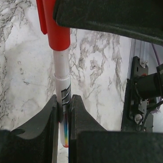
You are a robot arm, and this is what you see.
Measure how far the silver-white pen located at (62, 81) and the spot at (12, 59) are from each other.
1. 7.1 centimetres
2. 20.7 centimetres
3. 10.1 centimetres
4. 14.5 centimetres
2
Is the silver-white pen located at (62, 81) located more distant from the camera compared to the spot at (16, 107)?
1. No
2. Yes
1
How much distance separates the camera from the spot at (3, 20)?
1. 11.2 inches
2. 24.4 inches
1
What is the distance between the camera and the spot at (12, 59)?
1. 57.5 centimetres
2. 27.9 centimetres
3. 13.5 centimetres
2
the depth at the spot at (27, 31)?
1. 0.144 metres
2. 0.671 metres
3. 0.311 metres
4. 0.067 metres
3
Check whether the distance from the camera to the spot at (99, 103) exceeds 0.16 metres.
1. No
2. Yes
2
